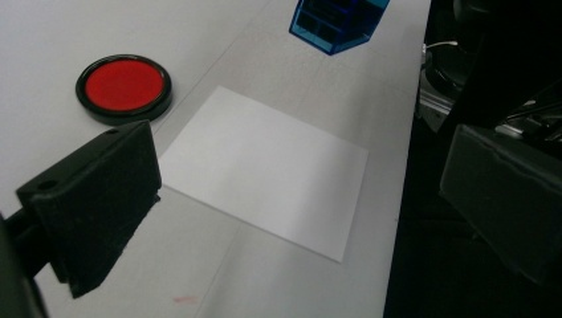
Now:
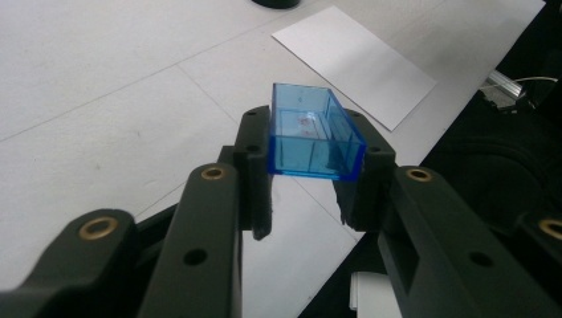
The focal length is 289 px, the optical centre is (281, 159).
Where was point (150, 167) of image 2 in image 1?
out of view
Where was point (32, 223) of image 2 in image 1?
out of view
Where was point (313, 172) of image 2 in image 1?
moved
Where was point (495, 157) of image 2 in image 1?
[459, 239]
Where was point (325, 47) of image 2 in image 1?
[224, 160]
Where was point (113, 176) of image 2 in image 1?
out of view
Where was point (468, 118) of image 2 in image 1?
[410, 171]
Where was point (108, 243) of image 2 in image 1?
on the gripper
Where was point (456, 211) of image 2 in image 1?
on the gripper
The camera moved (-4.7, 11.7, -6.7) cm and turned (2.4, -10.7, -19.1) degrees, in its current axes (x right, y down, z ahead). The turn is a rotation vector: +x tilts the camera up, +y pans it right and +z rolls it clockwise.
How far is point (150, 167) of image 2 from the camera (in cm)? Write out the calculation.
Same point in image 1: out of view, so can't triangulate
Estimated depth ≈ 19.0 cm
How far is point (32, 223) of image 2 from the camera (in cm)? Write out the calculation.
Same point in image 1: out of view, so can't triangulate
Estimated depth ≈ 15.9 cm
